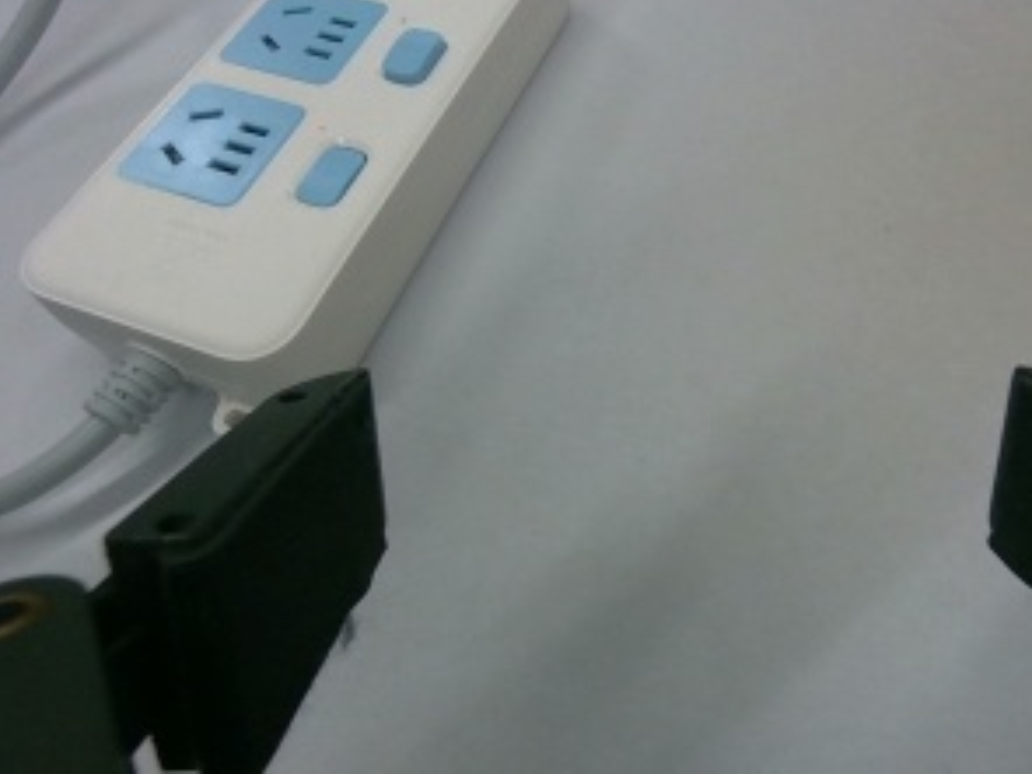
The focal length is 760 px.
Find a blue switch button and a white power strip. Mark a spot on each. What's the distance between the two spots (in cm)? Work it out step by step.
Blue switch button: pixel (337, 166), depth: about 17.7 cm
White power strip: pixel (225, 257), depth: about 16.5 cm
Gap in the image plane: about 3.0 cm
Depth gap = 17.7 - 16.5 = 1.2 cm
Straight-line distance = sqrt(gap in the image plane^2 + depth gap^2) = sqrt(3.0^2 + 1.2^2) = 3.2 cm
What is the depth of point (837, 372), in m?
0.180
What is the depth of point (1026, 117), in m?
0.222
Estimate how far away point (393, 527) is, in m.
0.163
